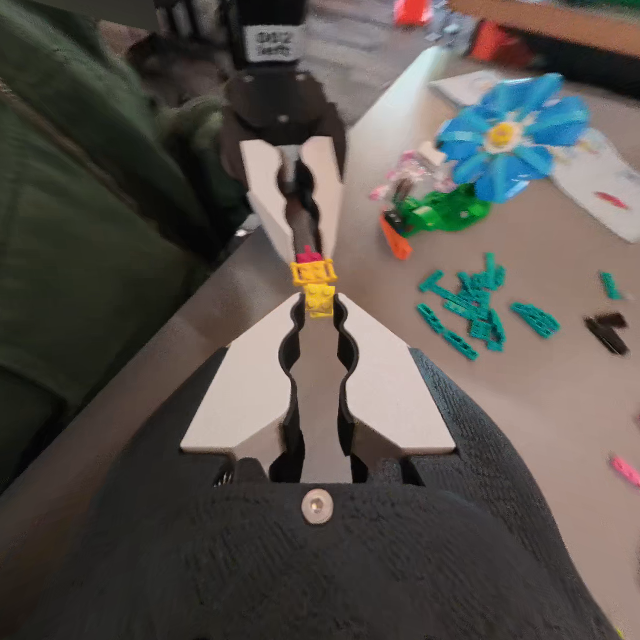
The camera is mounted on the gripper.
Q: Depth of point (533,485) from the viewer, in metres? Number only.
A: 0.057
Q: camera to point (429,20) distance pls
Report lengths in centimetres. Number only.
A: 234.2
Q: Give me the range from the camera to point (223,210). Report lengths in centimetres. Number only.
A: 30.9
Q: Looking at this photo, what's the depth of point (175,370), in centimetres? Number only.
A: 22.8
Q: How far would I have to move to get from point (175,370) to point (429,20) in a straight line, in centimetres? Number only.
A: 356.3
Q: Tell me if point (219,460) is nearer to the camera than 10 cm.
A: Yes
